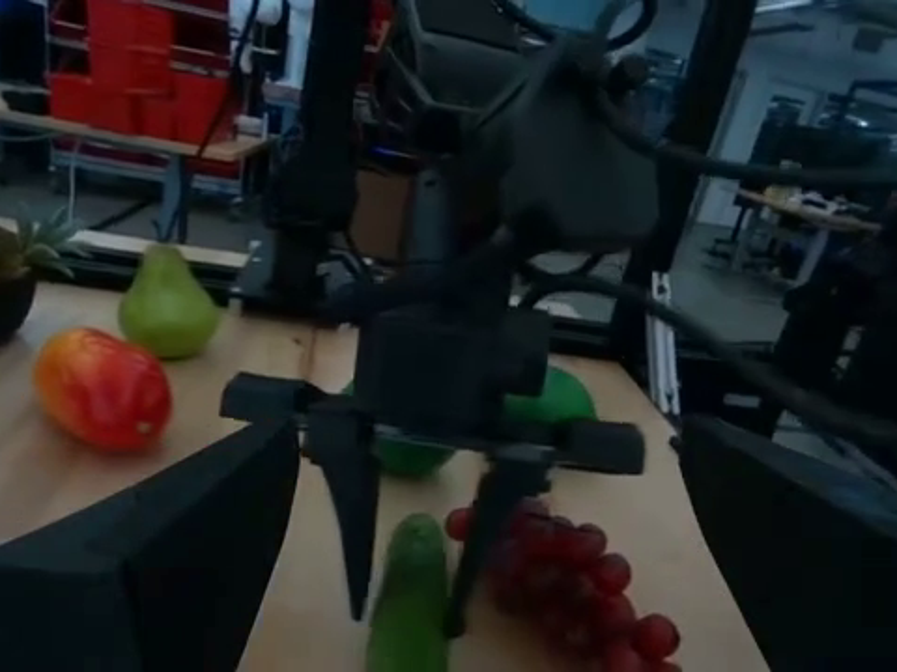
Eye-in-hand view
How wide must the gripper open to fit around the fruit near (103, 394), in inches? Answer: My estimate is 2.5 in.
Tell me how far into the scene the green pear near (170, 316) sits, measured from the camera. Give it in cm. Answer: 47.0 cm.
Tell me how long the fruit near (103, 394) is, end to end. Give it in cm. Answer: 9.2 cm or so.
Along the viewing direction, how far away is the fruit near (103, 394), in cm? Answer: I'd say 35.0 cm.
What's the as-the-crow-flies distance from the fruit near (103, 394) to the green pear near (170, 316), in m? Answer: Estimated: 0.131 m.
